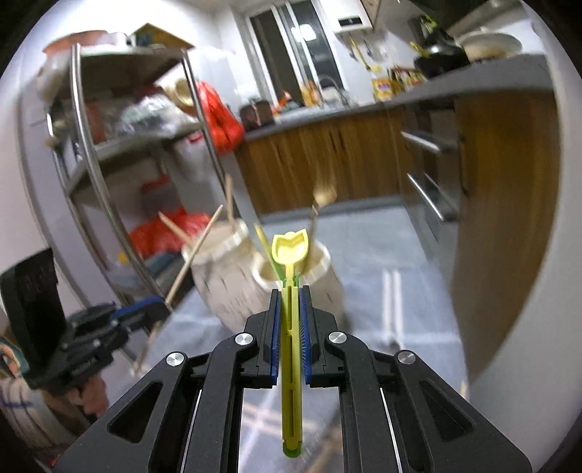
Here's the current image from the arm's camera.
Prompt: Camera distance of point 396,220?
Options: 1.40 m | 0.99 m | 1.98 m
Response: 1.40 m

Prompt: Say whether point 323,283 is located less than 0.09 m from the camera that shot this.
Options: No | Yes
Response: No

Prompt: How far is point 148,295 from me, looking through this camera?
Options: 0.15 m | 0.29 m | 0.56 m
Response: 0.56 m

Prompt: Point 324,319 and point 363,322: which one is nearer to the camera?
Options: point 324,319 | point 363,322
Response: point 324,319

Prompt: is point 256,275 more distant from the lens than point 166,279
Options: Yes | No
Response: No

